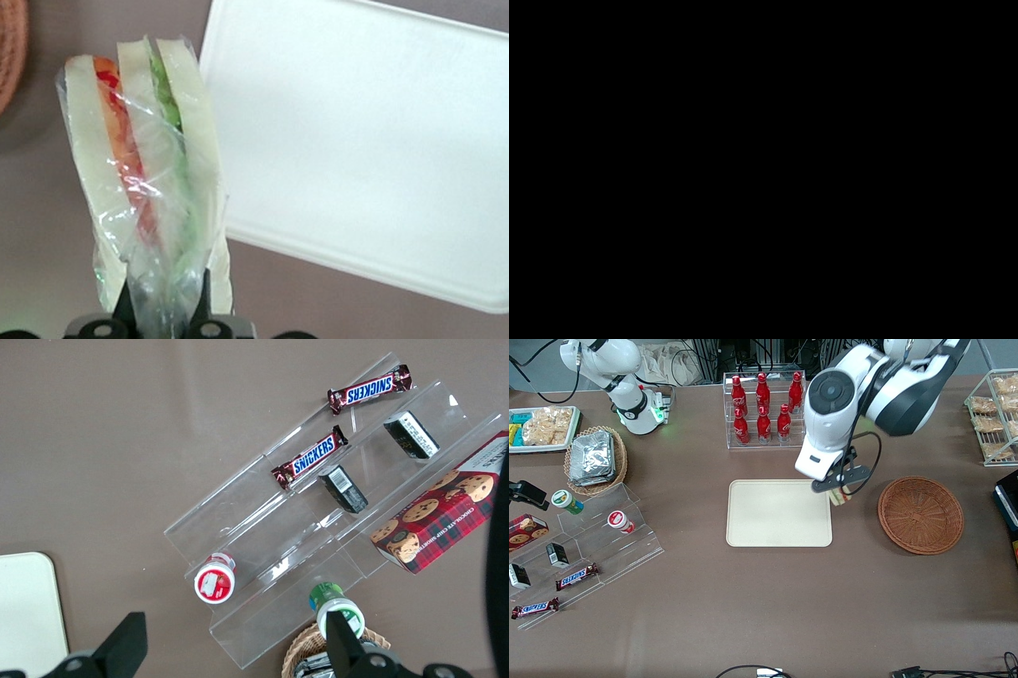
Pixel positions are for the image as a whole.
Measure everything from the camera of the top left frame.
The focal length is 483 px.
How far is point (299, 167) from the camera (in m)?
0.49
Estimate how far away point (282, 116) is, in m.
0.48
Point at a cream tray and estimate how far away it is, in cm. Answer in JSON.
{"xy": [401, 143], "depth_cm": 46.6}
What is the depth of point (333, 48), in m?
0.45
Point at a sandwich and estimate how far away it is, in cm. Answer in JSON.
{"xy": [139, 159], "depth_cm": 15.1}
